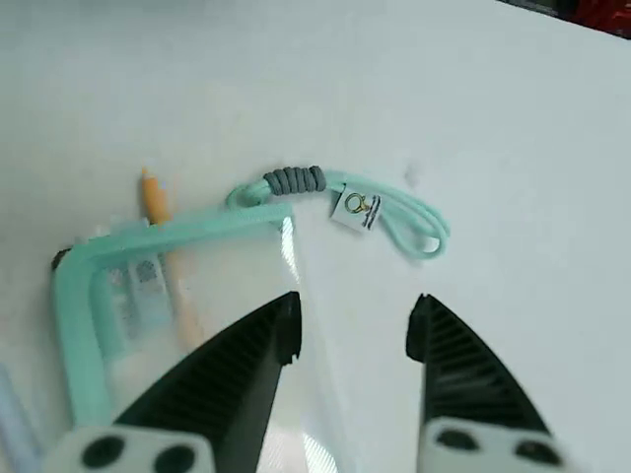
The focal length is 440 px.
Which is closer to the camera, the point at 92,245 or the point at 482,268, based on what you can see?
the point at 92,245

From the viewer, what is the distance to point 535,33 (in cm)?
36.6

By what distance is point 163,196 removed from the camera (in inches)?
10.47

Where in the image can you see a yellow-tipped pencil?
(153,197)

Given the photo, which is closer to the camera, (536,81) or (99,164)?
(99,164)

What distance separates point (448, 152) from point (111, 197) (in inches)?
8.93

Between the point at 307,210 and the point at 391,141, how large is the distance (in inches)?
3.22

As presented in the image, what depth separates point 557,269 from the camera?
1.079 feet

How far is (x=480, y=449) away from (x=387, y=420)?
21.6cm

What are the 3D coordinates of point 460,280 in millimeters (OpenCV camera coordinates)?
(94, 30, 307)

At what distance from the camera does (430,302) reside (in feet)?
0.401

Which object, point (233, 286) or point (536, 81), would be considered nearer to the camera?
point (233, 286)

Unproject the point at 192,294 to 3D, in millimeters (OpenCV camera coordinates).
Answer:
(-77, 34, 261)

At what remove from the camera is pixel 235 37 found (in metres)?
0.300

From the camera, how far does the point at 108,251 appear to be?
0.230m

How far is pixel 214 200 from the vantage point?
274 mm

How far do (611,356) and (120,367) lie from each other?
1.090 feet

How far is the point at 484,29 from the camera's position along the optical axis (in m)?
0.354
